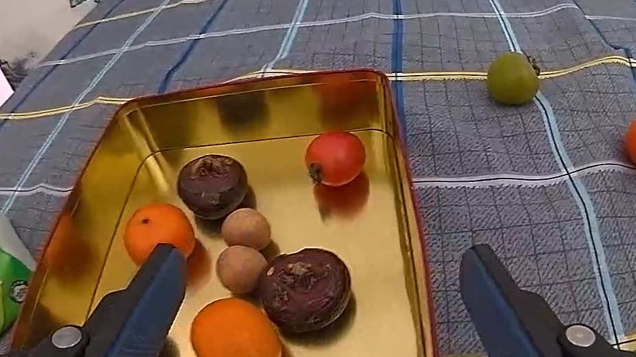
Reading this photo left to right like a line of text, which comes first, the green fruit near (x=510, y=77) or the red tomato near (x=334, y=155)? the red tomato
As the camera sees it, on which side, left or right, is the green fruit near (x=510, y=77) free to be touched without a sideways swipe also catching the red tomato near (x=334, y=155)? right
